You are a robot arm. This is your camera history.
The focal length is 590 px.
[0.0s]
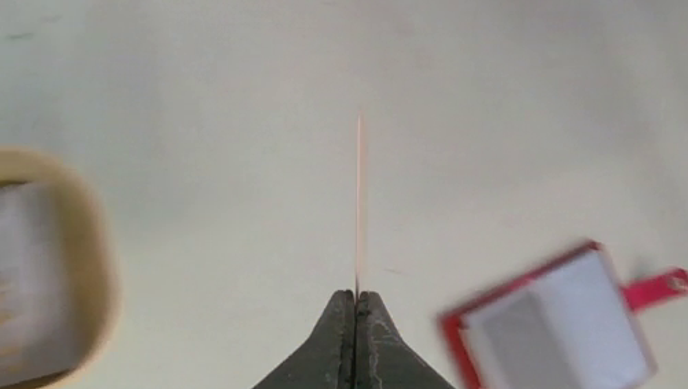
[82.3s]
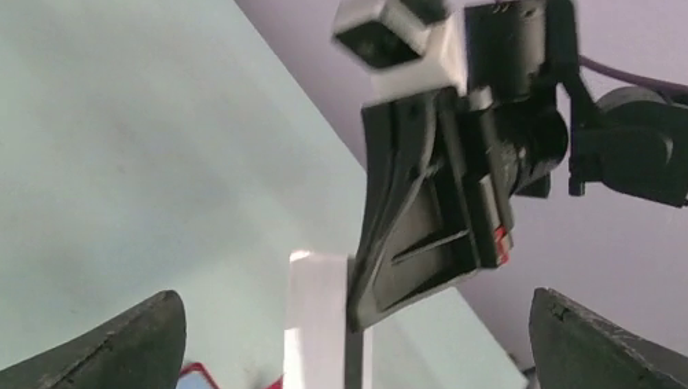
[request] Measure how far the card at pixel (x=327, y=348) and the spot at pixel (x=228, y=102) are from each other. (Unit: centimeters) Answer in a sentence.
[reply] The 3D distance between the card at pixel (x=327, y=348) and the spot at pixel (x=228, y=102) comes to 42.9 centimeters.
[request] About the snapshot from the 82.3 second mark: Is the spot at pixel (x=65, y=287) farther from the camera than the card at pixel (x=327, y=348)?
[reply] Yes.
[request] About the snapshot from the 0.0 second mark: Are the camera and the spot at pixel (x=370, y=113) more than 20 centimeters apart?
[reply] Yes.
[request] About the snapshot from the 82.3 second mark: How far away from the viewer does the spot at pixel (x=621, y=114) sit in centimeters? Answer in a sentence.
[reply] The photo places the spot at pixel (x=621, y=114) at a depth of 34.7 centimeters.
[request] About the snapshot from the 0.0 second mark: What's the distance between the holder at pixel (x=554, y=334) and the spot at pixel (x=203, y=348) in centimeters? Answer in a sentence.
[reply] A straight line from the holder at pixel (x=554, y=334) to the spot at pixel (x=203, y=348) would be 22.5 centimeters long.
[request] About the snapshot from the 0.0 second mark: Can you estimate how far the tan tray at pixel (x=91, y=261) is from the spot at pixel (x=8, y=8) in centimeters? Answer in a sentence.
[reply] A string stretched from the spot at pixel (x=8, y=8) to the tan tray at pixel (x=91, y=261) would measure 14.1 centimeters.
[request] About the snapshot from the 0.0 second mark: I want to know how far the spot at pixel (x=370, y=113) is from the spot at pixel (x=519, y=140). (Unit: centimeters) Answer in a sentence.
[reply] The actual distance between the spot at pixel (x=370, y=113) and the spot at pixel (x=519, y=140) is close to 12.4 centimeters.
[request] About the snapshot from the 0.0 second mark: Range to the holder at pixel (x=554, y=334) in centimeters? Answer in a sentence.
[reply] From where the picture was taken, the holder at pixel (x=554, y=334) is about 37.8 centimeters away.
